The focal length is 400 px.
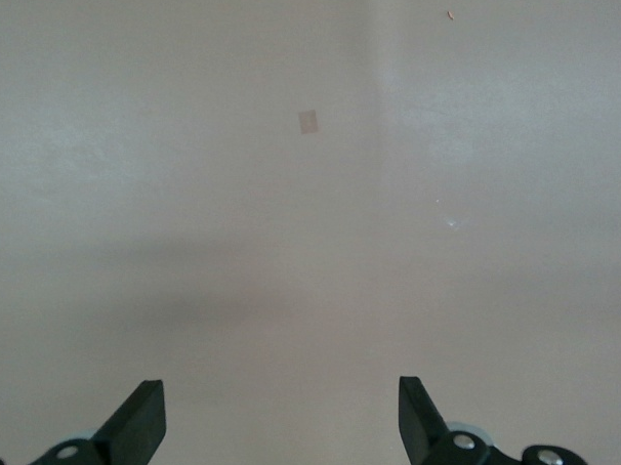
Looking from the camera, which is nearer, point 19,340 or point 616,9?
point 616,9

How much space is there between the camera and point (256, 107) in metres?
0.541

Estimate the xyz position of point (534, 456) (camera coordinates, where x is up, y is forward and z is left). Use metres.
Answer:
(-0.055, 0.096, -0.055)

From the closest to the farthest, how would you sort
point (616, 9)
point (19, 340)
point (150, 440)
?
point (150, 440)
point (616, 9)
point (19, 340)

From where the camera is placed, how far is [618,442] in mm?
609

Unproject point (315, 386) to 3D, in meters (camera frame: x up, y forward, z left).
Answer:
(-0.236, 0.603, -0.007)

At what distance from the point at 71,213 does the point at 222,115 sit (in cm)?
26.2

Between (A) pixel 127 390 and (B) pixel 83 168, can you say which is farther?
(A) pixel 127 390

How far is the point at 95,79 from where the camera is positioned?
0.538 metres

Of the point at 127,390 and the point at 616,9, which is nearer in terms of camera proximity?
the point at 616,9

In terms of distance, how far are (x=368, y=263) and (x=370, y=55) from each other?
0.283 metres

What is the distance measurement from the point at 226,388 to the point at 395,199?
38.1 cm

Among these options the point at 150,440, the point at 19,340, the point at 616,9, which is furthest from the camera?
the point at 19,340

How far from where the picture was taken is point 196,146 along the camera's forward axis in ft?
1.805

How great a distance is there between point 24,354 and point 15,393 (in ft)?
0.222

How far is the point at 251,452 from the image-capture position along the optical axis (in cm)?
62.2

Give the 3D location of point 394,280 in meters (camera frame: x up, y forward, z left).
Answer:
(-0.069, 0.575, -0.121)

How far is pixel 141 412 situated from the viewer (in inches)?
5.09

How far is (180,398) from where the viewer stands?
0.609 metres

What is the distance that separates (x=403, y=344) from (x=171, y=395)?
0.364 metres

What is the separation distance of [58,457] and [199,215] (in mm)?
480

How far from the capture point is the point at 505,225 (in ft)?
1.839

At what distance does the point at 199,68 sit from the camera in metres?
0.534
